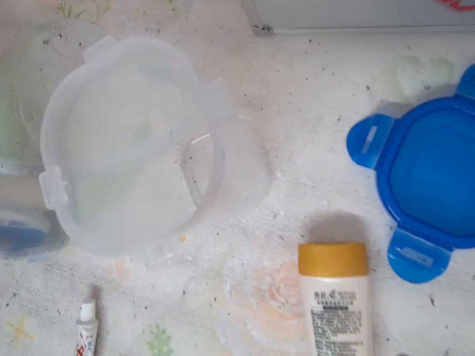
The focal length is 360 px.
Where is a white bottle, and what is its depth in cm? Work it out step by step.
Position in the image: (331, 266)
Edges: (312, 355), (372, 350)
Apparent size = sqrt((372 - 312)**2 + (355 - 350)**2) = 60 px
True size ~ 3.6 cm
Depth = focal length * true size / apparent size = 360 * 3.6 / 60 = 21.6 cm
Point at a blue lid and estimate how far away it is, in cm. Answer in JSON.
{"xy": [464, 188], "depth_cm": 22.0}
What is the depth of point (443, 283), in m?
0.228
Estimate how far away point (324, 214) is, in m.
0.253
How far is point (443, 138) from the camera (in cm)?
22.3
